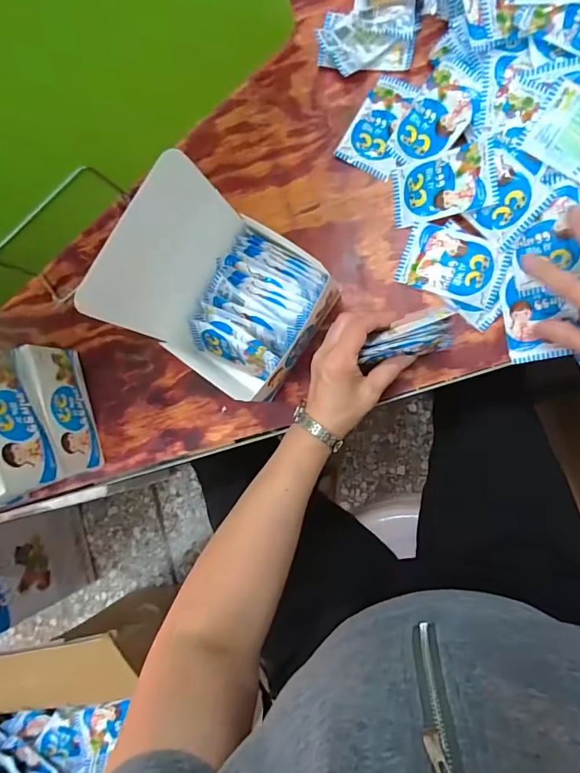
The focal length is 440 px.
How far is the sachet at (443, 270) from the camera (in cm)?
45.4
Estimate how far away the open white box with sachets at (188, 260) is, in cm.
39.7
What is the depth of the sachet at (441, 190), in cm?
44.9
